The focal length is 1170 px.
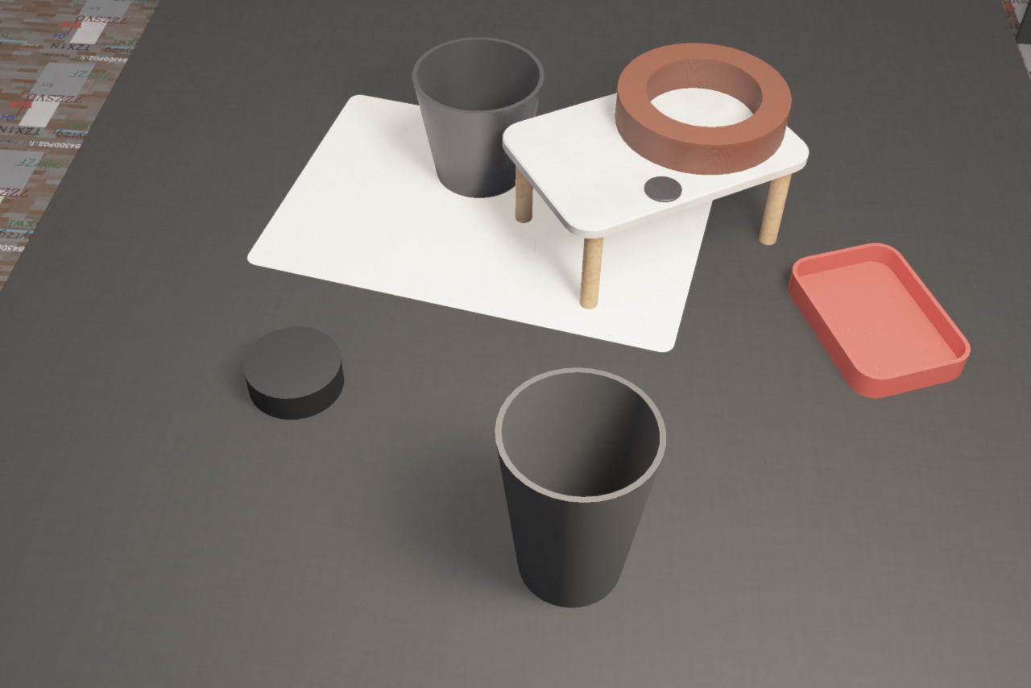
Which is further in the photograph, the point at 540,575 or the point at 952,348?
the point at 952,348

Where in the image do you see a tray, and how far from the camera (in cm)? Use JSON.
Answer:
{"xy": [877, 320], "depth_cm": 76.1}

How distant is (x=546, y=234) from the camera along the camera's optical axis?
0.817 meters

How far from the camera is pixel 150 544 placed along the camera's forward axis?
2.108ft

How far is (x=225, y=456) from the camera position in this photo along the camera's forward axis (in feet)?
2.243

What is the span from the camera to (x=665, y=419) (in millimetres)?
706

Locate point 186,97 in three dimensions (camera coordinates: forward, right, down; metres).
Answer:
(0.923, -0.259, -0.195)

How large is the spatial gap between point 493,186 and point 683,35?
267 mm

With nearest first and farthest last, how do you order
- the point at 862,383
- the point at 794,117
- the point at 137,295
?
the point at 862,383 → the point at 137,295 → the point at 794,117

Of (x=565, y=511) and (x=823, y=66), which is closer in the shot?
(x=565, y=511)

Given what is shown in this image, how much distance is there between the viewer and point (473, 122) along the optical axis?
2.554 feet

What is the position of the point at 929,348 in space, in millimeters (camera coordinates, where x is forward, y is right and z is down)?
(744, 264, 3)

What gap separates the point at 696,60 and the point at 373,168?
24.7cm

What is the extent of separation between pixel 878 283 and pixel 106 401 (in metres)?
0.502

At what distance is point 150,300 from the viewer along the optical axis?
2.525 feet

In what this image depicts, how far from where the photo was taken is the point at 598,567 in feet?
1.918

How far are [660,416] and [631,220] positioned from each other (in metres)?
0.190

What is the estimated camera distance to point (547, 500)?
53.3 centimetres
